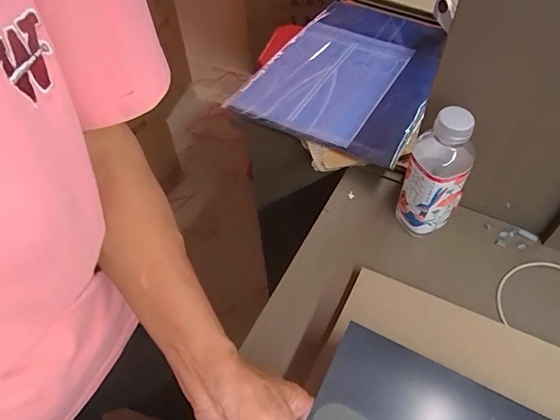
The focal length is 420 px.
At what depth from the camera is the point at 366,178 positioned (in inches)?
24.71

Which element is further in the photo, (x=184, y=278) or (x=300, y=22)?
(x=300, y=22)

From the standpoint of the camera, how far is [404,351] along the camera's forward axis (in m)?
0.40

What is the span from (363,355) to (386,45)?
58.3 cm

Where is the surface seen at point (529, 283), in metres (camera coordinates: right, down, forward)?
(0.328, 0.097, 0.504)

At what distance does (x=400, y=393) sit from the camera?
37.6cm

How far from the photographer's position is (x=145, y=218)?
34.5 centimetres

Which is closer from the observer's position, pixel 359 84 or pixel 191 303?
pixel 191 303

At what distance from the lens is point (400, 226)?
56.8 cm

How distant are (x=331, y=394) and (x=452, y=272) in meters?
0.24

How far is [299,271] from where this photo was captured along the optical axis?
0.53 m

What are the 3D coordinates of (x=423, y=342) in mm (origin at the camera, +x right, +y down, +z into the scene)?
(173, 159, 477)

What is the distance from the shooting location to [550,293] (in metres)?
0.49

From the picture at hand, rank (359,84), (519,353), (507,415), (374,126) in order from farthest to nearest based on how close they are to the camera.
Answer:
(359,84) > (374,126) > (519,353) > (507,415)

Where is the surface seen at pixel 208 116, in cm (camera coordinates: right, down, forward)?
(-29.7, -40.1, 187.0)

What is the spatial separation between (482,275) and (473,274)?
1.3 cm

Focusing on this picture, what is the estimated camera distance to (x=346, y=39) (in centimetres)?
78.5

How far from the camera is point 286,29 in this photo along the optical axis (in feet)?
6.00

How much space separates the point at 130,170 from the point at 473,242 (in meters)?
0.44

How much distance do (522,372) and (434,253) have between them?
0.18 metres

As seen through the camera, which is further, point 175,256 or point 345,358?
point 345,358

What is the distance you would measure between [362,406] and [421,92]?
1.660ft

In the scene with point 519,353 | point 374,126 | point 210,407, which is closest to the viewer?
point 210,407
